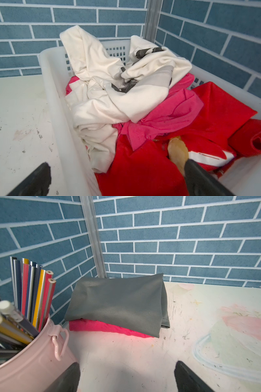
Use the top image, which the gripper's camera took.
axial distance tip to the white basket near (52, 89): 10.4 centimetres
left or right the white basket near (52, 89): Left
